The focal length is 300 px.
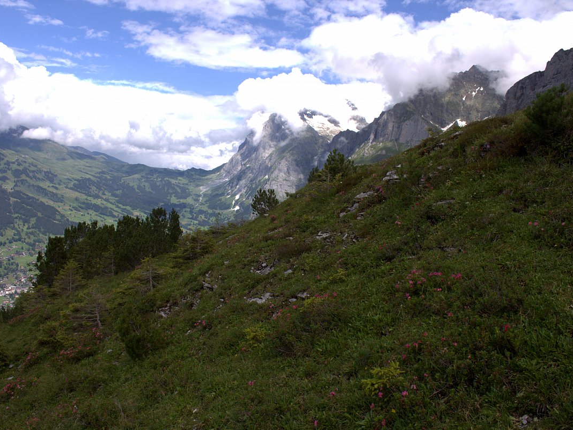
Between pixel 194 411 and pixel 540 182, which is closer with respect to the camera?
pixel 194 411

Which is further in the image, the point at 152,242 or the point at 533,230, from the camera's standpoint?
the point at 152,242

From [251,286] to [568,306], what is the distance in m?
11.4

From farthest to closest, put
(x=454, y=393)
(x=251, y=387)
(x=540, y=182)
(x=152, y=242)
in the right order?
(x=152, y=242), (x=540, y=182), (x=251, y=387), (x=454, y=393)

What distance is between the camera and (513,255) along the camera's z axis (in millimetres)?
8452

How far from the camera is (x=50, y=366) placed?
15.5m

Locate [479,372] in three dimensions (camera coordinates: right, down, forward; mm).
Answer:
(3725, 3046, 5818)

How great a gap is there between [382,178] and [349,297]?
34.7 ft

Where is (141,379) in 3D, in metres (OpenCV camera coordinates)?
(-5.33, 6.03, 10.89)

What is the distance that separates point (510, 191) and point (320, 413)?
401 inches

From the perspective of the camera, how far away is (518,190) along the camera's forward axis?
1092 cm

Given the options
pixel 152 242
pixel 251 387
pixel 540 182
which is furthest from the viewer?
pixel 152 242

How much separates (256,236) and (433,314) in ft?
48.0

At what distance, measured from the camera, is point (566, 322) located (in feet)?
19.6

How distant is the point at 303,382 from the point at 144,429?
15.2 ft

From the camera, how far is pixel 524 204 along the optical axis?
33.8 ft

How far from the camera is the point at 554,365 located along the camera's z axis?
5355 mm

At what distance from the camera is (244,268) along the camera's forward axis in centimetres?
1683

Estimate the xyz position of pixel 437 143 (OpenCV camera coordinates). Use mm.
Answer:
(9001, -4246, 17984)

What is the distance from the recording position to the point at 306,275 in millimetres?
13128

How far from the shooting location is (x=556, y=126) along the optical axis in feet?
37.8

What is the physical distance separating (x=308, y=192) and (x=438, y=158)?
436 inches

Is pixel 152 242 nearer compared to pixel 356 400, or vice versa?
pixel 356 400
